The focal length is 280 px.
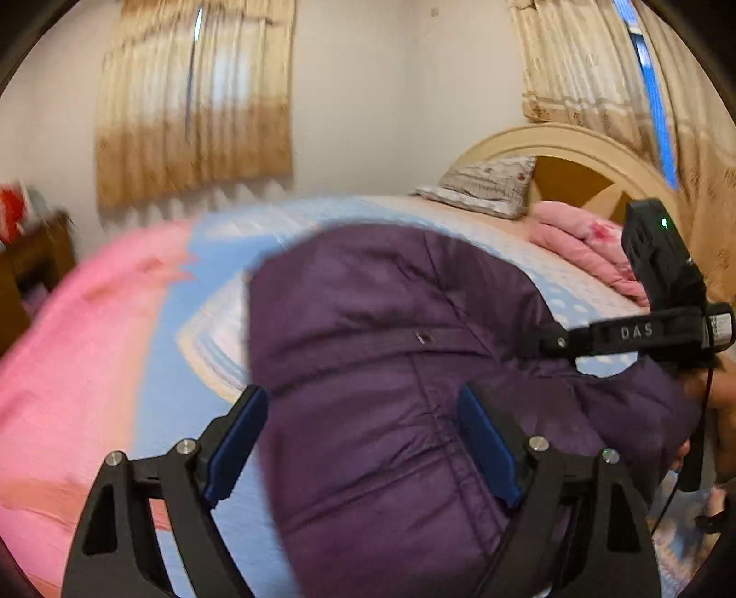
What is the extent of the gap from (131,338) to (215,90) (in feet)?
5.71

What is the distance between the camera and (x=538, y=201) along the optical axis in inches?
39.50

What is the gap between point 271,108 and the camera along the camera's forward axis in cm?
136.8

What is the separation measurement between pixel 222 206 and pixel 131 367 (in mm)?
1677

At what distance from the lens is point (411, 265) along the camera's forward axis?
0.23 m

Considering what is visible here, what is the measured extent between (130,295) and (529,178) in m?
1.43

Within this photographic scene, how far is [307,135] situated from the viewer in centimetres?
159.5

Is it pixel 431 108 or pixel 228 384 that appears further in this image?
pixel 431 108

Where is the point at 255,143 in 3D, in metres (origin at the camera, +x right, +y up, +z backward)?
(-0.641, 1.043, -1.439)

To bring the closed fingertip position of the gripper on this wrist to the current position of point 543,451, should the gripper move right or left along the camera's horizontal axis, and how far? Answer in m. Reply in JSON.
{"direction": "right", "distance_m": 0.053}

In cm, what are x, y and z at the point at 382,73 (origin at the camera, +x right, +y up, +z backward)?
(18.1, 177.8, -154.2)

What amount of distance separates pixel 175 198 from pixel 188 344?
167.6 cm

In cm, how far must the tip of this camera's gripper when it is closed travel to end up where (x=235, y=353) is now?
17.7

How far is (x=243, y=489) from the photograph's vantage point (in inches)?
5.42

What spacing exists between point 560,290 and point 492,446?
0.50 m

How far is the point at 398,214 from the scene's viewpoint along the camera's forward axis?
35.03 inches

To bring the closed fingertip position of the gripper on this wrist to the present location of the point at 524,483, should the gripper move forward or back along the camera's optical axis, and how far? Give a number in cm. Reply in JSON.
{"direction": "back", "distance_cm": 7.6}

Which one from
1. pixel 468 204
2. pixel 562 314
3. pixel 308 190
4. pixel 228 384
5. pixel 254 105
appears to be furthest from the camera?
pixel 308 190

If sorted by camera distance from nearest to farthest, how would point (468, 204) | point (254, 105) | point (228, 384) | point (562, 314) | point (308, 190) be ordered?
1. point (228, 384)
2. point (562, 314)
3. point (468, 204)
4. point (254, 105)
5. point (308, 190)

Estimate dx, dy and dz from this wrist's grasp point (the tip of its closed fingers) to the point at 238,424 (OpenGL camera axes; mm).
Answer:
(-39, -2, 49)

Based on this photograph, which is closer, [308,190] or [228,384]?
[228,384]

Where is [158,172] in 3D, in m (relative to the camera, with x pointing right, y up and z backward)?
(-1.207, 0.845, -1.229)

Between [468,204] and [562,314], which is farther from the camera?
[468,204]

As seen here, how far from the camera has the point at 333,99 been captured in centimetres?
152.7

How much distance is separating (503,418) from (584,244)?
74.5cm

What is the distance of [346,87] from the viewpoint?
150.9 cm

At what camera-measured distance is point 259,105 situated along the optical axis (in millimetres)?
1323
